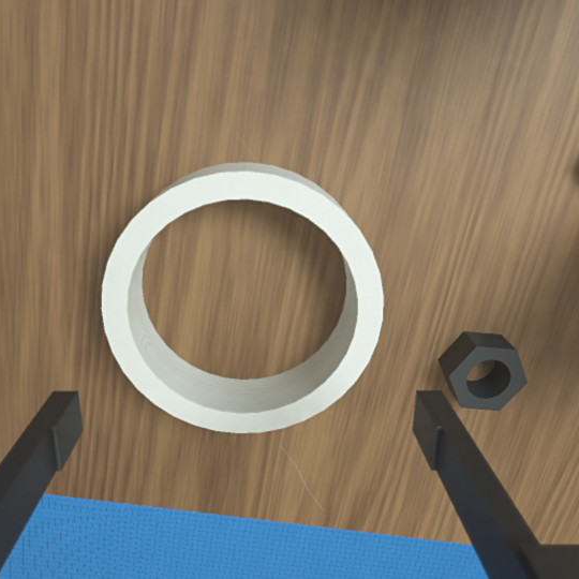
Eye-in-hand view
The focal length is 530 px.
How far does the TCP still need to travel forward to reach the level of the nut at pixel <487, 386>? About 2.5 inches.
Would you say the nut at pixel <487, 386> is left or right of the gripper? Hmm, right.
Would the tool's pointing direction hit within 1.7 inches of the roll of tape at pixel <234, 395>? yes
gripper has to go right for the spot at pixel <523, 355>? yes
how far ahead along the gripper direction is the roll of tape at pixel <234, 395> Approx. 2.2 inches.
